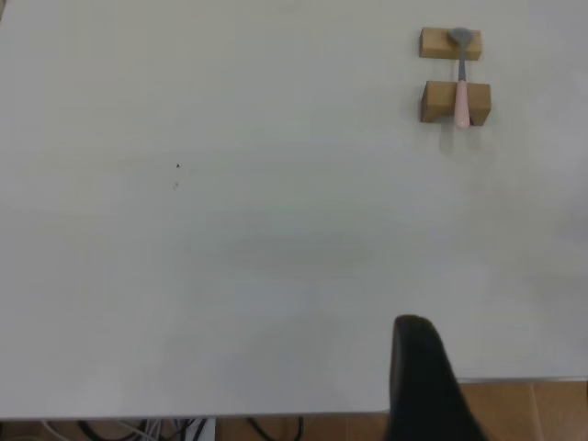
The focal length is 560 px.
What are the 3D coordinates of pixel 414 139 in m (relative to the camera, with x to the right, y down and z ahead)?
(0.116, -0.089, 0.569)

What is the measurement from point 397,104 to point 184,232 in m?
0.26

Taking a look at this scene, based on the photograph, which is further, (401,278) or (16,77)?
(16,77)

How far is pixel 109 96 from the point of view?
596mm

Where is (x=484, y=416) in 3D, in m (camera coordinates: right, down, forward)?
(0.427, 0.440, 1.317)

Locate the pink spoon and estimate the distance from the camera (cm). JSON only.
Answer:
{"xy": [461, 90], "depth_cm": 53.9}

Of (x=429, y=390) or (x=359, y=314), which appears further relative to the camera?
(x=359, y=314)

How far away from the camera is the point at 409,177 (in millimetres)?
550

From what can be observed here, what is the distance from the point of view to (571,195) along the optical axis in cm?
54.0

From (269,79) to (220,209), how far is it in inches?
6.38

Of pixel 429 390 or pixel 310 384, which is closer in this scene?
pixel 429 390

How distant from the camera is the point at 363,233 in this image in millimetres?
525

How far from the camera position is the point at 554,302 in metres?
0.50

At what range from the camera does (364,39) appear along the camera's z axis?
2.049 feet

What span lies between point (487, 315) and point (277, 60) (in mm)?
342

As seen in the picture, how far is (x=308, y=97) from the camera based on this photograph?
59.2 centimetres

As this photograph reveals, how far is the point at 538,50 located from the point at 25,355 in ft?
1.94

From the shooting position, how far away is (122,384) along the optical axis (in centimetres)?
47.1
